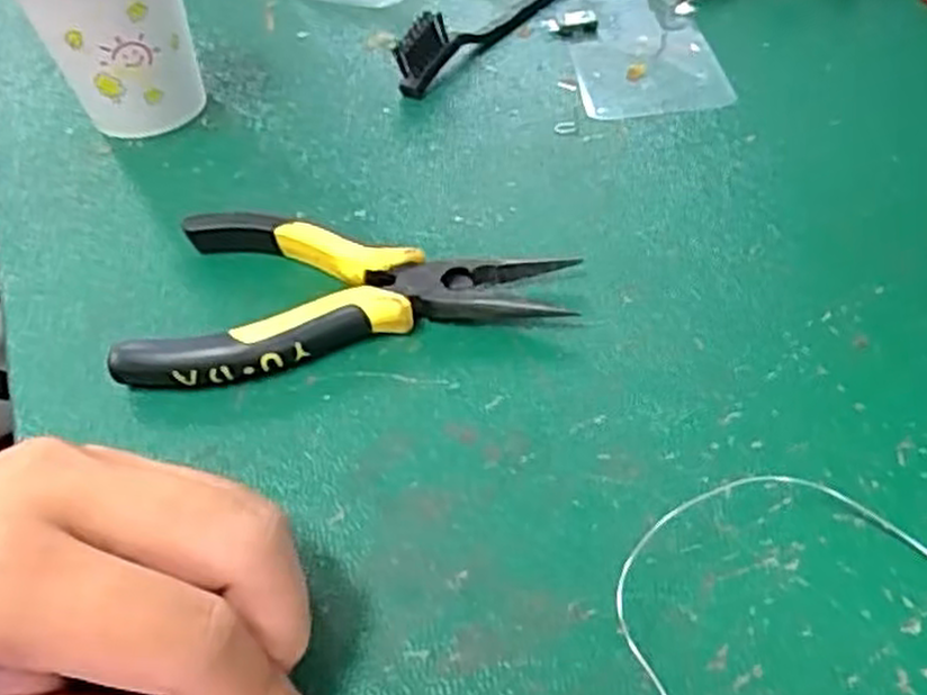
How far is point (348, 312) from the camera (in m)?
0.30
